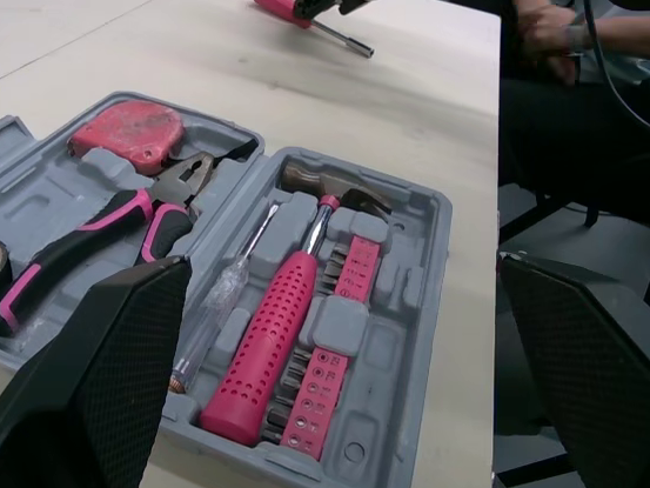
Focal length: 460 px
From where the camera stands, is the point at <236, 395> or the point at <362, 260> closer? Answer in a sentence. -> In this photo, of the point at <236, 395> and the point at <362, 260>, the one closer to the camera is the point at <236, 395>.
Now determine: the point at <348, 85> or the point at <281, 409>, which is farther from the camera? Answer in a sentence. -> Of the point at <348, 85> and the point at <281, 409>, the one sitting further away is the point at <348, 85>.
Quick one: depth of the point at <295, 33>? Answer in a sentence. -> Seen from the camera, the point at <295, 33> lies at a depth of 49.7 centimetres.
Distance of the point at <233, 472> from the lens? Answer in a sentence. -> From the viewpoint of this photo, the point at <233, 472> is 18.3 centimetres away.
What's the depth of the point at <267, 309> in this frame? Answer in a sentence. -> Looking through the camera, the point at <267, 309> is about 21.8 centimetres away.
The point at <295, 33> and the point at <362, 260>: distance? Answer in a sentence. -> The Euclidean distance from the point at <295, 33> to the point at <362, 260> measures 34.6 centimetres.
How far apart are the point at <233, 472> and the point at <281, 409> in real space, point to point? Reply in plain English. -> Straight-line distance, the point at <233, 472> to the point at <281, 409>: 3.0 centimetres.
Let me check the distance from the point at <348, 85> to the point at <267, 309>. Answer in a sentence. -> Measured in 3D, the distance from the point at <348, 85> to the point at <267, 309> is 28.5 centimetres.
